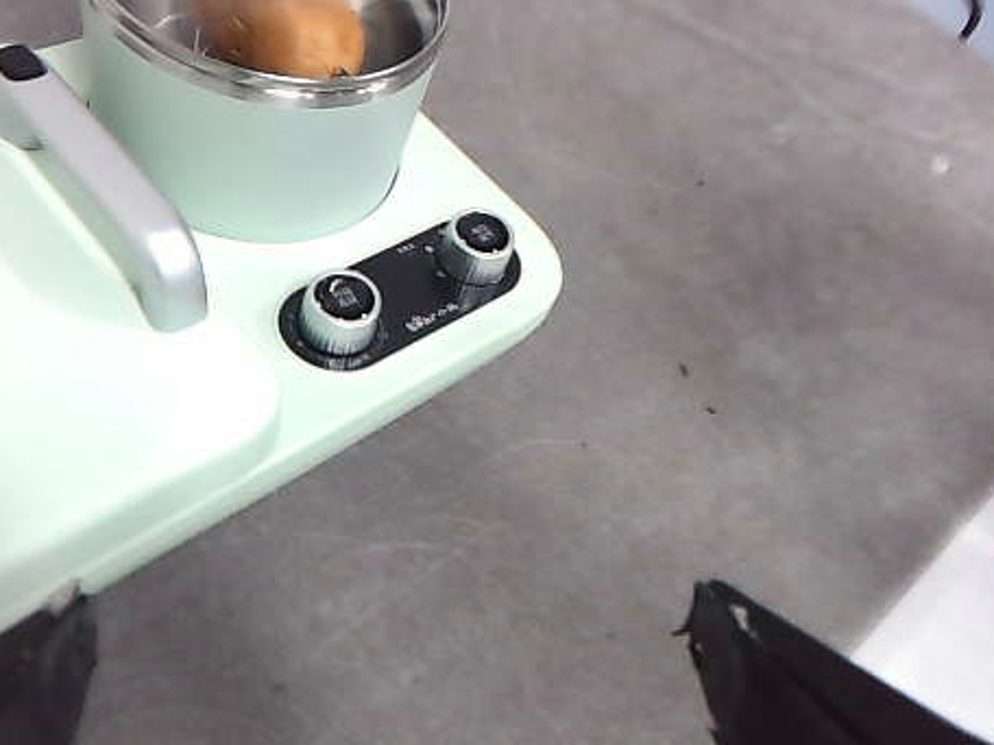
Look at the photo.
**Question:** gripper pushed 0.7 m where it points... still short of the orange-brown potato?
**Answer:** No

**Question:** how far left or right do the fingers have to go to be in line with the orange-brown potato
**Answer:** Left by 0.05 m

**Question:** Vertically, in the gripper's view, how far is the orange-brown potato from the jaws' center line?
**Answer:** Up by 0.07 m

